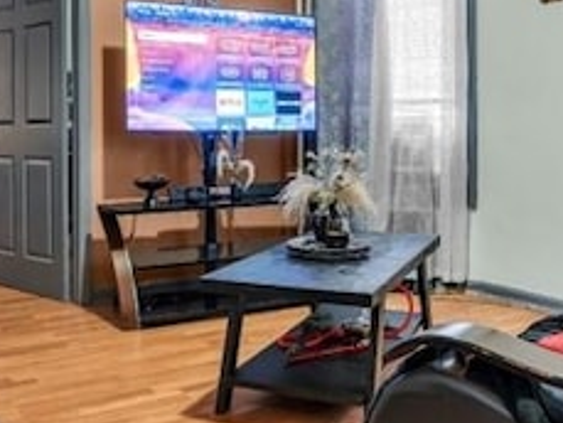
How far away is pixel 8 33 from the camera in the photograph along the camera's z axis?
4.51 m

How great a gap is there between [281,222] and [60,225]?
1.42 metres

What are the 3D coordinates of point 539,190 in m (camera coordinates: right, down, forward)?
(1.36, -0.13, 4.12)

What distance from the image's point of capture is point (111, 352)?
3341mm

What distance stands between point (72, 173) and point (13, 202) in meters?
0.65

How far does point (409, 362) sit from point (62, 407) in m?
1.74

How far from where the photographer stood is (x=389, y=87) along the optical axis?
4.55m

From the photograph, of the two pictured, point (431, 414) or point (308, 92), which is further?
point (308, 92)

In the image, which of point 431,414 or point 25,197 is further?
point 25,197

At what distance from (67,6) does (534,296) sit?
3.00 metres

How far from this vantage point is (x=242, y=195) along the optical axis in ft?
14.1

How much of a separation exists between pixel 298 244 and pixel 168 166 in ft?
5.35

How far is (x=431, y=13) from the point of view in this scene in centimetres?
440

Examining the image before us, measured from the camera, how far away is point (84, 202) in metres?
4.17

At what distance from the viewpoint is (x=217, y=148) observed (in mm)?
4400

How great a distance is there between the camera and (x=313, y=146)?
4.79m

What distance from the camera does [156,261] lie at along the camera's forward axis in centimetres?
441

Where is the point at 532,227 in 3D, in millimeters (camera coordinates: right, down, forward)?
(1329, 66, 4176)

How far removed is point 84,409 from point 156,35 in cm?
205

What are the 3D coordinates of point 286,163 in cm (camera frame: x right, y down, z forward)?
(2, -33, 499)

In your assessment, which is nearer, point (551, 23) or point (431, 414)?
point (431, 414)
